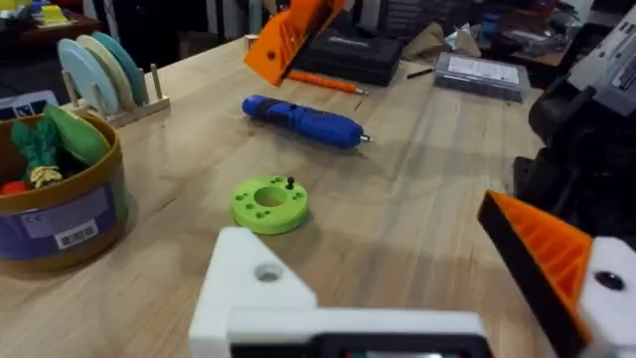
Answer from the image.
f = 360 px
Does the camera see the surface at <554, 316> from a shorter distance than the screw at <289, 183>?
Yes
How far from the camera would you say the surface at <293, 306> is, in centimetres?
11.7
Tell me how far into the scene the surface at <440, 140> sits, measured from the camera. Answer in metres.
0.603
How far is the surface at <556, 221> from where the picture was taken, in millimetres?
171
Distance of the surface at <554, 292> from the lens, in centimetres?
14.3
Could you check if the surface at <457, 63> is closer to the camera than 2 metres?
Yes
